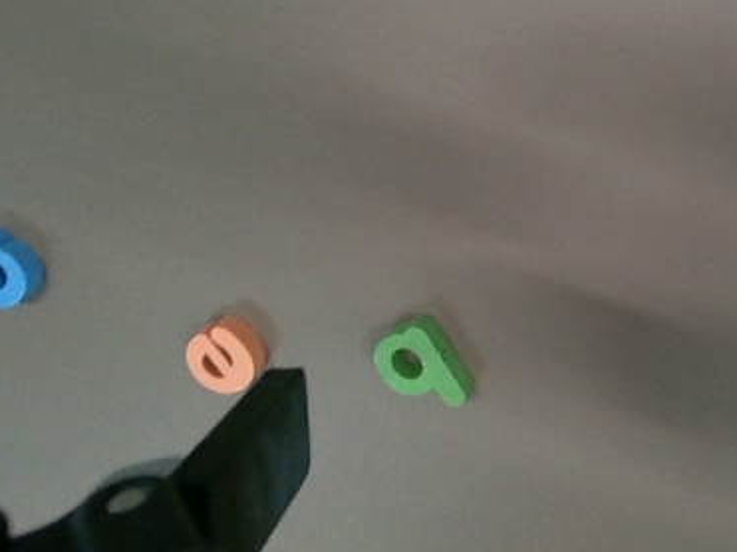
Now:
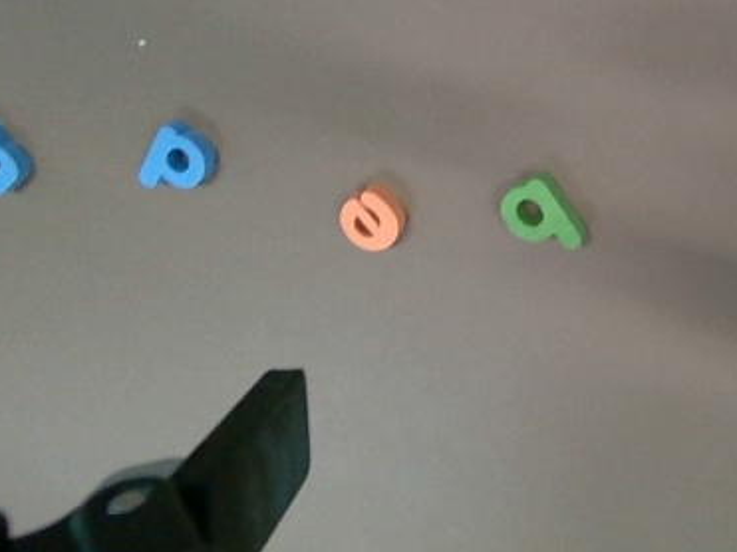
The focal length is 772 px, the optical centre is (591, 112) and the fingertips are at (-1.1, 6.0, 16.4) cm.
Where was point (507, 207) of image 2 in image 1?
[381, 355]
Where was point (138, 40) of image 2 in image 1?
out of view
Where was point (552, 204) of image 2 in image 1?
[433, 355]
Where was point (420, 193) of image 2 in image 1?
[283, 330]
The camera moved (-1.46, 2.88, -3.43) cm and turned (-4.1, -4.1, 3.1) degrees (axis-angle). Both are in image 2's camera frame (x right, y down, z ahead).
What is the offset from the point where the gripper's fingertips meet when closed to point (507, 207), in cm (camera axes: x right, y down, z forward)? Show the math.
Match in image 1: (381, 355)
Lens distortion: small
With the camera's turn undone = (381, 355) rotated by (4.1, 4.1, -3.1) degrees = (454, 301)
Shift in y = 301 − 207 = 94 px
Pixels from centre = 301 − 112 = 189 px
Depth = (focal length × move down − pixels from centre × move ahead) ÷ shift = (772 × 2.88 − 189 × (-3.43)) ÷ 94 = (2223.36 − (-648.27)) ÷ 94 = 2871.63 ÷ 94 = 30.5 cm
Right of the camera = (x − centre x) × depth ÷ focal length = (507 − 591) × 30.5 ÷ 772 = -3.3 cm
Down from the camera = (y − centre y) × depth ÷ focal length = (207 − 112) × 30.5 ÷ 772 = 3.8 cm
From the fingertips = (right, down, depth) − fingertips = (-3.3, 3.8, 30.5) − (-1.1, 6.0, 16.4) = (-2.2, -2.2, 14.1) cm
Would closing now pinch that exact spot? no
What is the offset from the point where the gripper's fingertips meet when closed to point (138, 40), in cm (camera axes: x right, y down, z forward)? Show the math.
Match in image 1: out of view, so can't triangulate
Depth ≈ 31.3 cm
Right of the camera ≈ -18.6 cm
Down from the camera ≈ -2.9 cm
From the fingertips = (right, down, depth) − fingertips = (-18.6, -2.9, 31.3) − (-1.1, 6.0, 16.4) = (-17.5, -8.9, 14.9) cm
Would closing now pinch that exact spot? no
